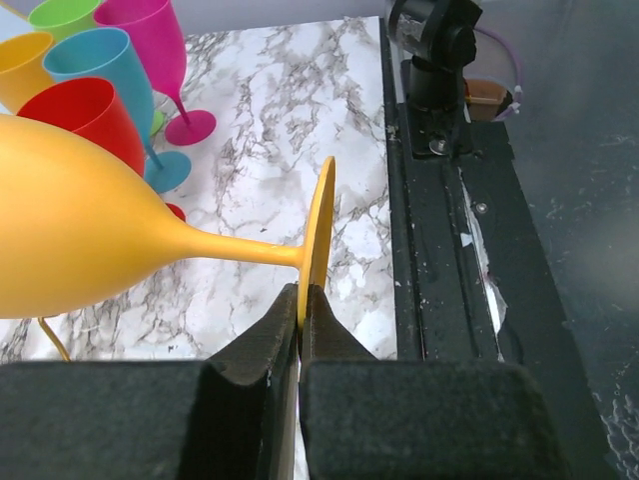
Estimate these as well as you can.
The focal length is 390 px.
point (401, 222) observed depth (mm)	425
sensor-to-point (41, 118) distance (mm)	338
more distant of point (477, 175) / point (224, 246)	point (477, 175)
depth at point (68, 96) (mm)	350
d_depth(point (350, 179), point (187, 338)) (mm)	90
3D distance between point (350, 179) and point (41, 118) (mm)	307
